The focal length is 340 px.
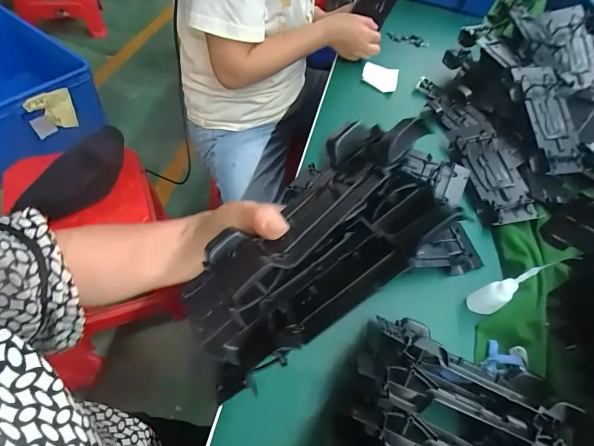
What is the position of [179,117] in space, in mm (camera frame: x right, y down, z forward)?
(-481, -431, 1405)

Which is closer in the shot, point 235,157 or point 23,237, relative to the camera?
point 23,237

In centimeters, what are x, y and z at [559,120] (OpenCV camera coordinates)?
(42.4, -16.6, 54.3)

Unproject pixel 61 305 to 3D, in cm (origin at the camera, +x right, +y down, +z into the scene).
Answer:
(-21.7, 7.7, 31.7)

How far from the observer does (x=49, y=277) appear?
12.10 inches

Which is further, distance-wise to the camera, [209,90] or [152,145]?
[152,145]

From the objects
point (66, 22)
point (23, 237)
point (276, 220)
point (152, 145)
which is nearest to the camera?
point (276, 220)

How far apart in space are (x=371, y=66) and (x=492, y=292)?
503mm

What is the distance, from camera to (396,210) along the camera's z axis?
0.712 ft

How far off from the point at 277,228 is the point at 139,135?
134.6 cm

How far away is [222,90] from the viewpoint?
27.91 inches

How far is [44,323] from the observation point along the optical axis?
314mm

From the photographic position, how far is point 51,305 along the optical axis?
31.2 centimetres

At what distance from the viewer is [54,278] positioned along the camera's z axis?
1.013 feet

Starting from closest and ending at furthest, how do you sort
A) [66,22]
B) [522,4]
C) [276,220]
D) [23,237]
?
1. [276,220]
2. [23,237]
3. [522,4]
4. [66,22]

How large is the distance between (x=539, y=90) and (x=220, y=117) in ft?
1.948

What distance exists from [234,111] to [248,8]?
0.224 metres

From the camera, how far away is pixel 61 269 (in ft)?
1.024

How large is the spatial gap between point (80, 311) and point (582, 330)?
1.748 feet

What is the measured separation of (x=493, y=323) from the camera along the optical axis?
0.403 meters

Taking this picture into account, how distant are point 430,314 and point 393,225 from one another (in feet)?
0.806

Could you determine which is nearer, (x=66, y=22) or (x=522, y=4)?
(x=522, y=4)

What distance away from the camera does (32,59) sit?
4.620 ft
